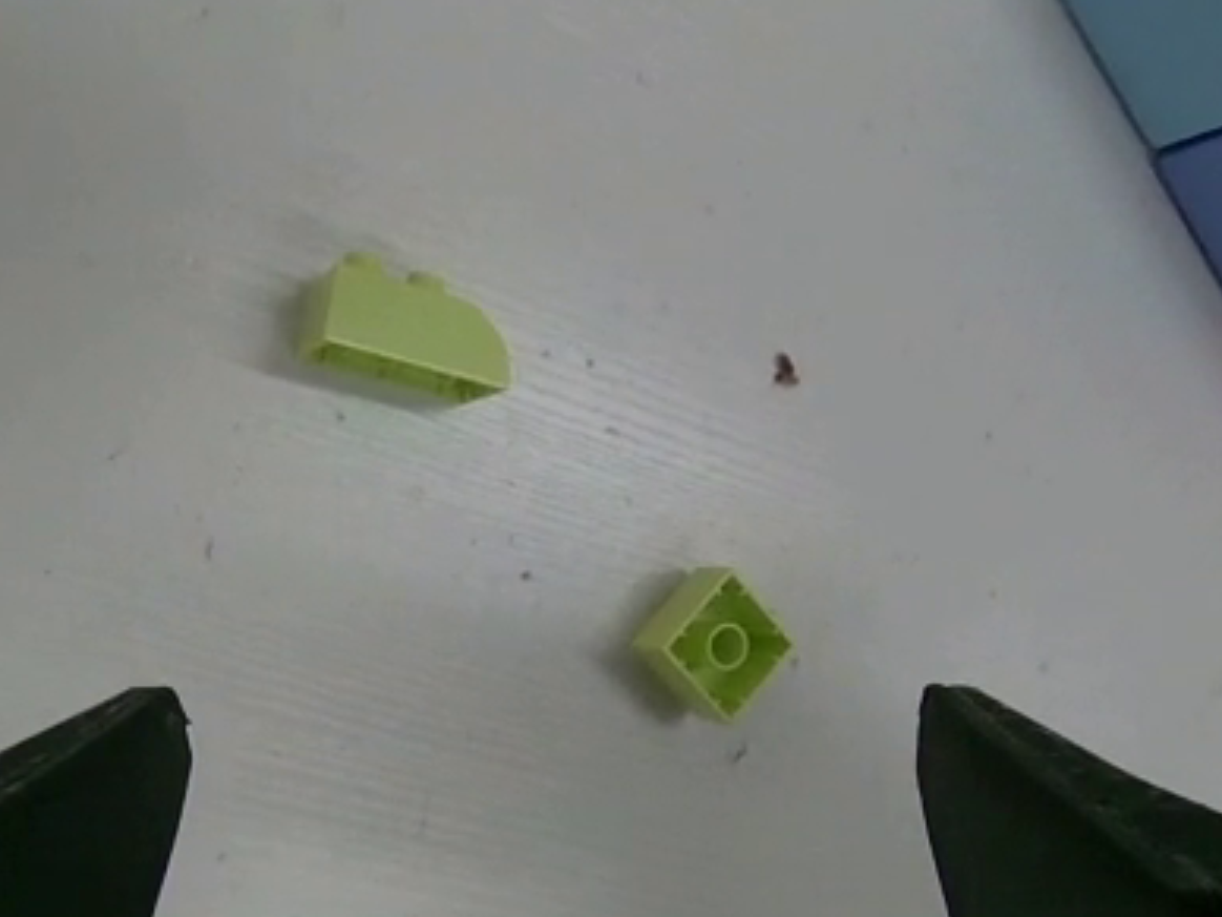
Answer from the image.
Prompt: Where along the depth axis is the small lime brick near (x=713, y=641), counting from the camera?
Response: Roughly 35.4 cm

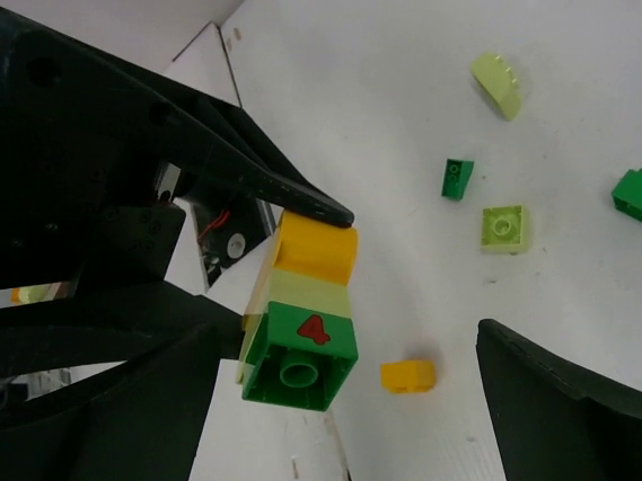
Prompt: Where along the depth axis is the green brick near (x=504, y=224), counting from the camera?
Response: Roughly 33.4 cm

